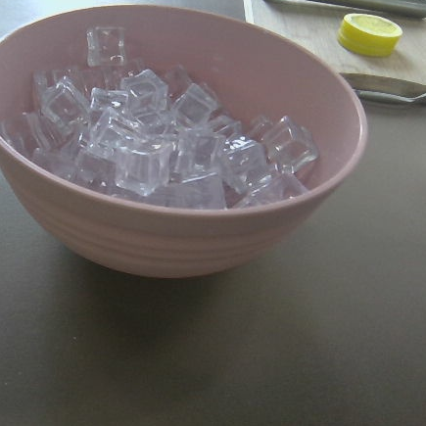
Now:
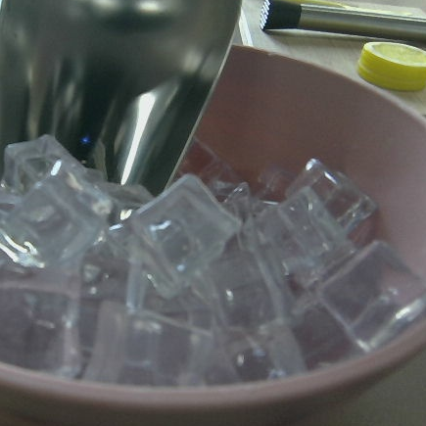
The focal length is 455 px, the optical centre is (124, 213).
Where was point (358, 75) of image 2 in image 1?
[338, 42]
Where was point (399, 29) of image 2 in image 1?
[378, 1]
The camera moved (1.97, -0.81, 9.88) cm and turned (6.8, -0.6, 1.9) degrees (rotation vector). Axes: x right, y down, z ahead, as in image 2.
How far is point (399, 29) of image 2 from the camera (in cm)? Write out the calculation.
Match in image 1: (378, 1)
Lens distortion: small
Corrected for the turn = (378, 1) rotated by (-6.8, 0.6, -1.9) degrees = (366, 55)
Disparity in x = 366 − 399 = -33 px
Pixels from centre = 366 − 124 = 242 px
Depth = (focal length × move right − pixels from centre × move ahead) ÷ disparity = (455 × 1.97 − 242 × 9.88) ÷ (-33) = (896.35 − 2390.96) ÷ (-33) = -1494.61 ÷ (-33) = 45.3 cm
